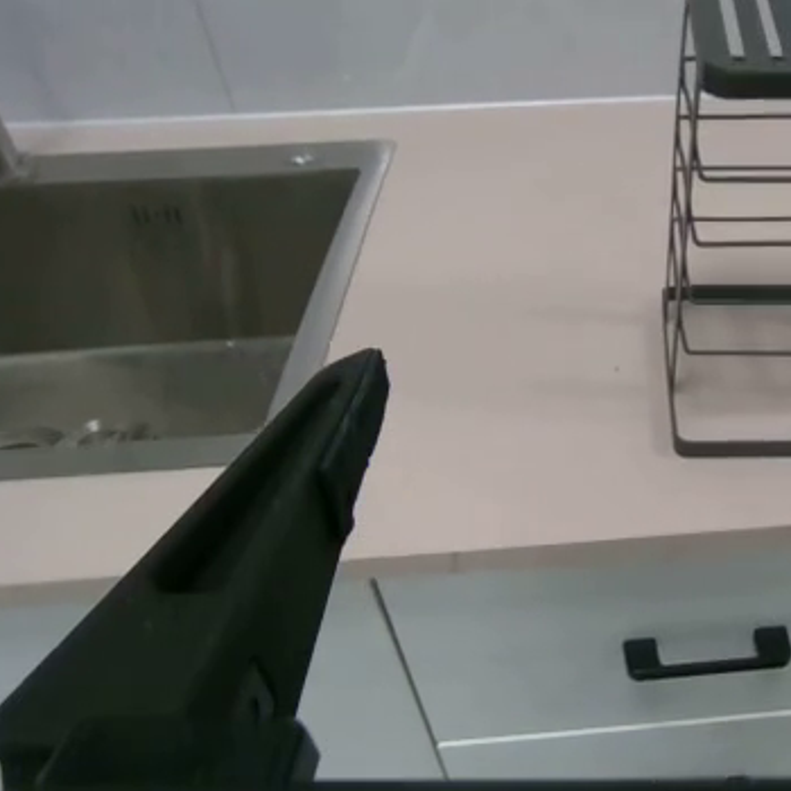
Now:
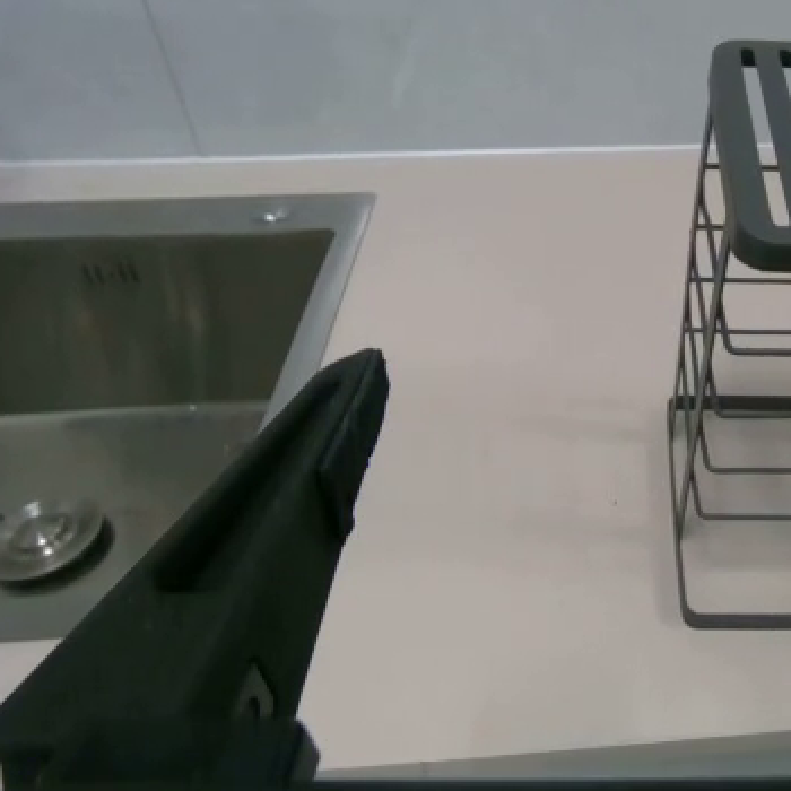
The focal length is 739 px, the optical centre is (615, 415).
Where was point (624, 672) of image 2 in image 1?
[624, 489]
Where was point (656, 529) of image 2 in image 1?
[653, 387]
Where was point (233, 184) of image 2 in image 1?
[264, 137]
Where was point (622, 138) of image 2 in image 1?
[620, 92]
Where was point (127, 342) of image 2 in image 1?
[170, 280]
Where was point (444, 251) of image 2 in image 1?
[458, 185]
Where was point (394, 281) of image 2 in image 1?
[414, 208]
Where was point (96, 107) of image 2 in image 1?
[138, 70]
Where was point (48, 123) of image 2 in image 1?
[95, 85]
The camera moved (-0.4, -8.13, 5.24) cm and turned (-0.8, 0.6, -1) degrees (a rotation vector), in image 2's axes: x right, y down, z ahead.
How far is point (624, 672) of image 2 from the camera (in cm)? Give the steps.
Same point in image 1: (624, 489)
Lens distortion: small
Without the rotation = (624, 489) rotated by (0.8, -0.6, 1) degrees = (615, 479)
Shift in y = 479 - 672 = -193 px
Pixels from centre = 479 - 415 = 64 px
Depth = (focal length * move down - pixels from centre * move ahead) / shift = (739 * (-8.13) - 64 * 5.24) / (-193) = (-6008.07 - 335.36) / (-193) = -6343.43 / (-193) = 32.9 cm
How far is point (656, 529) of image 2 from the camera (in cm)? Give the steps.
Same point in image 1: (653, 387)
Lens distortion: small
Without the rotation = (653, 387) rotated by (0.8, -0.6, 1) degrees = (646, 377)
Shift in y = 377 - 529 = -152 px
Pixels from centre = 377 - 415 = -38 px
Depth = (focal length * move down - pixels from centre * move ahead) / shift = (739 * (-8.13) - (-38) * 5.24) / (-152) = (-6008.07 - (-199.12)) / (-152) = -5808.95 / (-152) = 38.2 cm
